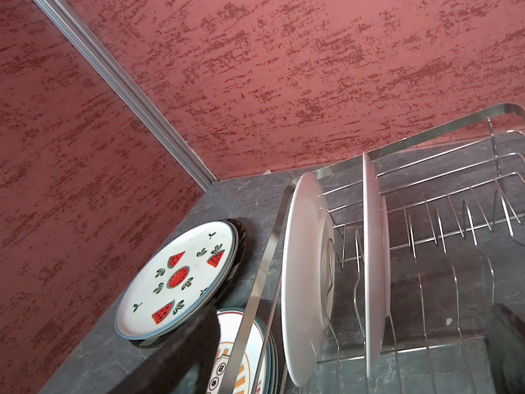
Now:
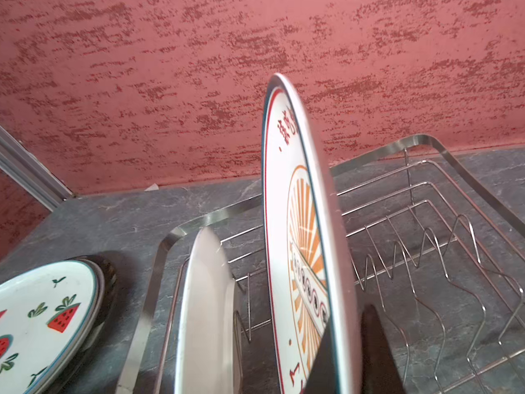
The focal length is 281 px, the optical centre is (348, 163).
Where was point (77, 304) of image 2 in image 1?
[223, 250]
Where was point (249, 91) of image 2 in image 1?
[333, 86]
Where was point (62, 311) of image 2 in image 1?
[215, 254]
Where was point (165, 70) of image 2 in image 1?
[272, 77]
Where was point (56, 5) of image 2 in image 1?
[204, 40]
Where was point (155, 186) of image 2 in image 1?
[269, 171]
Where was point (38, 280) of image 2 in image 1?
[201, 233]
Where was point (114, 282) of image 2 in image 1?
[244, 238]
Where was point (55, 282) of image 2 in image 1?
[210, 235]
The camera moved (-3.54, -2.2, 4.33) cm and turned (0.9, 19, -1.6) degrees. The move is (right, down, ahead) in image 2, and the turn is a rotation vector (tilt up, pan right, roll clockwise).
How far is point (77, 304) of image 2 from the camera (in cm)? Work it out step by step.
In image 1: (223, 250)
Lens distortion: small, but non-square pixels can throw off triangulation
Depth by eye: about 34.7 cm
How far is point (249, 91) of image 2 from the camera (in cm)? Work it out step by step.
In image 1: (333, 86)
Lens distortion: small
Corrected for the turn = (333, 86) rotated by (-0.9, -19, 1.6) degrees = (237, 83)
Shift in x = 237 - 249 = -12 px
Pixels from centre = 237 - 348 = -111 px
Depth = (focal length * move right - pixels from centre * move ahead) / shift = (281 * (-3.54) - (-111) * 4.33) / (-12) = (-994.74 - (-480.63)) / (-12) = -514.11 / (-12) = 42.8 cm
